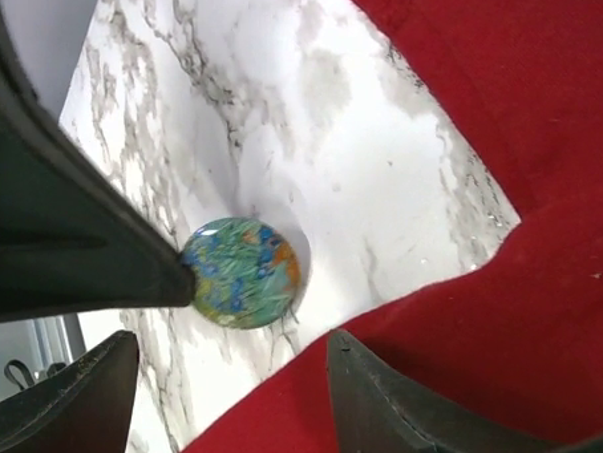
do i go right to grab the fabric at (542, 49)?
Yes
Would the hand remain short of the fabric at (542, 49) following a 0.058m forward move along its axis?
No
